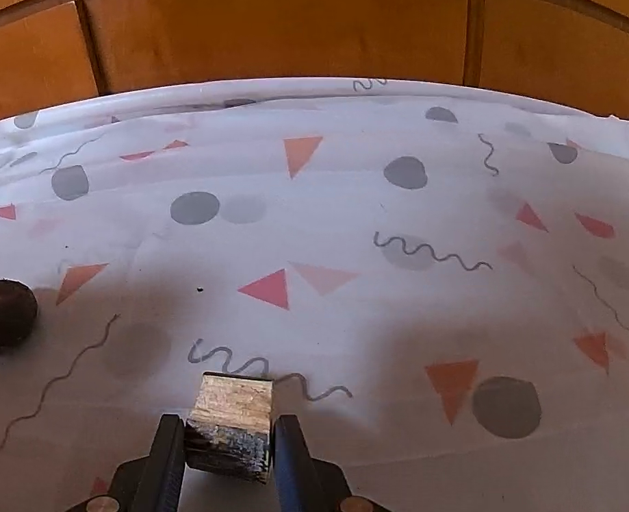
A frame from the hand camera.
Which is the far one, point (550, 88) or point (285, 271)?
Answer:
Point (550, 88) sits farther back.
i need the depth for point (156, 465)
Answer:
About 83 mm from the camera.
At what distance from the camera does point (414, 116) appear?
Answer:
It's 363 mm away.
